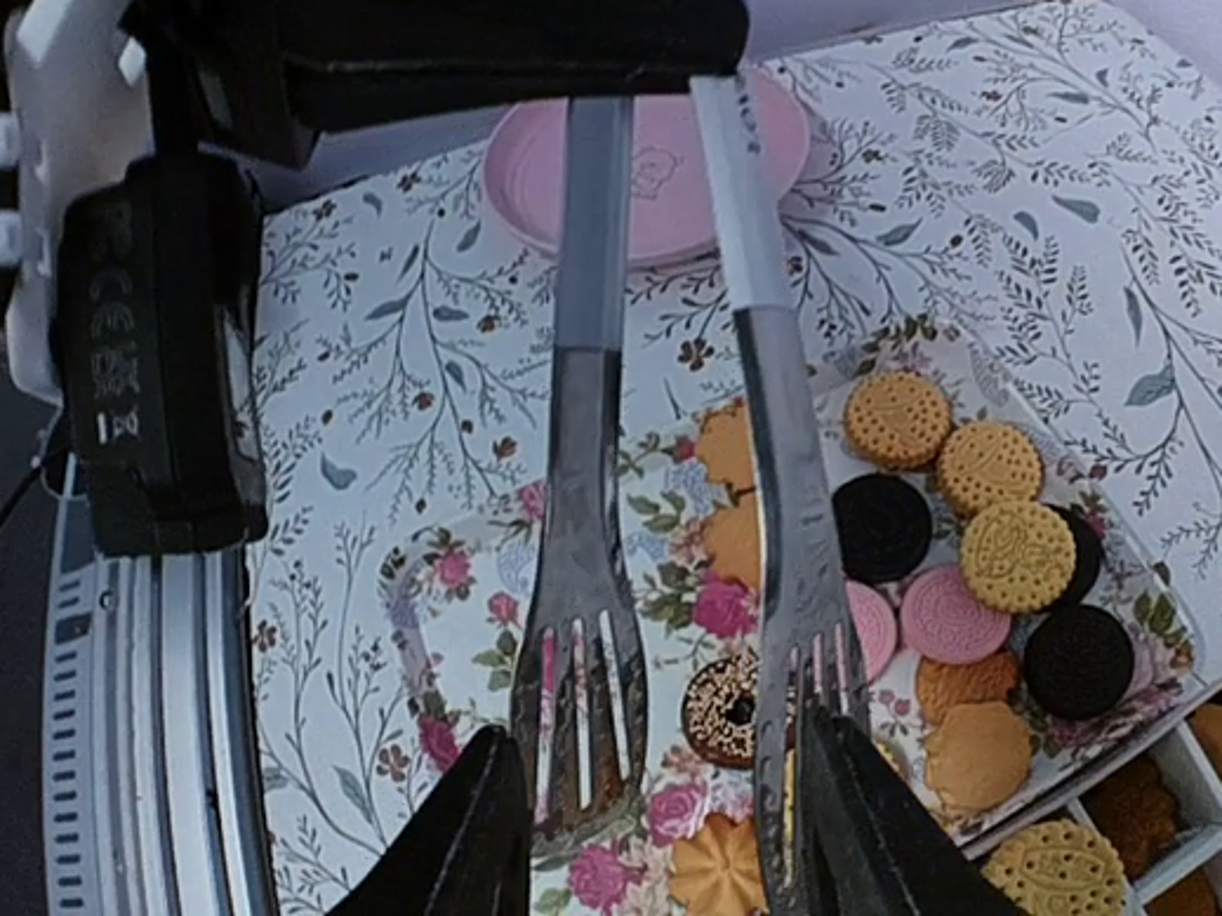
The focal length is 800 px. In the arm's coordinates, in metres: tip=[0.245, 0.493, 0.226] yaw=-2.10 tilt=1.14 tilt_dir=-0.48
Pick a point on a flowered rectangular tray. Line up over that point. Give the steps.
Flowered rectangular tray: pixel (457, 585)
Going straight down, the gripper lands at: (733, 851)
Gap right in the image ≈ -0.114 m
Gap up in the image ≈ 0.116 m
Image right, in the arm's axes = (cos(yaw), sin(yaw)) = (cos(-2.10), sin(-2.10)) = (-0.505, -0.863)
Image up, in the arm's axes = (-sin(yaw), cos(yaw)) = (0.863, -0.505)
Move = gap right × image right + gap up × image up = -0.114 × (-0.505, -0.863) + 0.116 × (0.863, -0.505) = (0.158, 0.040) m
Target = tip + move = (0.245, 0.493) + (0.158, 0.040) = (0.403, 0.533) m
Distance to move = √(0.158² + 0.040²) = 0.163 m
Lined up already (within 0.02 m)? 0.163 ≥ 0.02, so no
